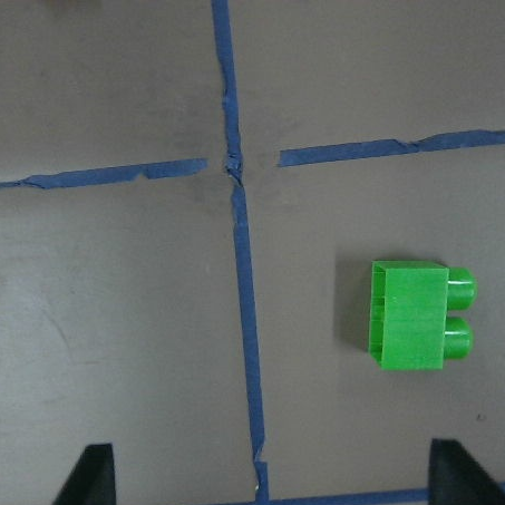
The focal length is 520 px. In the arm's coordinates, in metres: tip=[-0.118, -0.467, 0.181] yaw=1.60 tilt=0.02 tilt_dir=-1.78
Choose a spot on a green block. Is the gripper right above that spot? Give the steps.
Green block: pixel (413, 333)
Where the gripper would land: (255, 324)
Error right in the picture ≈ 0.094 m
Error up in the picture ≈ 0.000 m
Picture right, in the arm's axes = (cos(yaw), sin(yaw)) = (cos(1.60), sin(1.60)) = (-0.029, 1.000)
Picture up, in the arm's axes = (-sin(yaw), cos(yaw)) = (-1.000, -0.029)
Move = error right × picture right + error up × picture up = 0.094 × (-0.029, 1.000) + 0.000 × (-1.000, -0.029) = (-0.003, 0.094) m
Target = tip + move = (-0.118, -0.467) + (-0.003, 0.094) = (-0.121, -0.373) m
Distance to move = √((-0.003)² + 0.094²) = 0.094 m
Lined up (within 0.02 m)? 0.094 ≥ 0.02, so no
